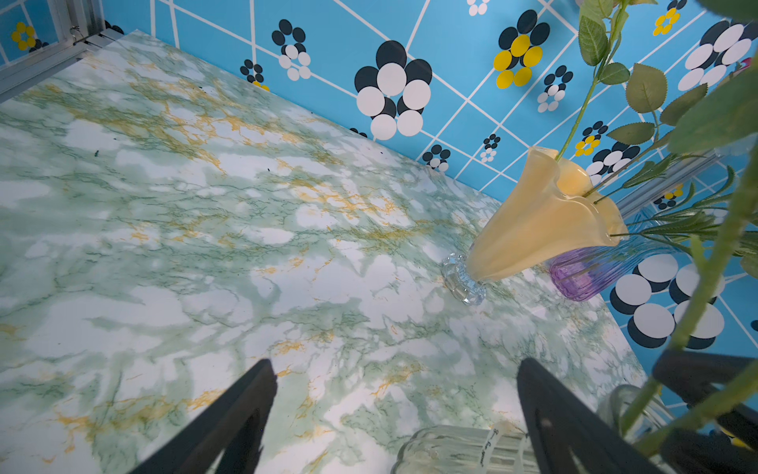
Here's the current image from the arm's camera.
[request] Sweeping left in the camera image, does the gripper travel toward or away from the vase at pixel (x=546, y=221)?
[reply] Away from
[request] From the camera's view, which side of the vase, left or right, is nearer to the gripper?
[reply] Left
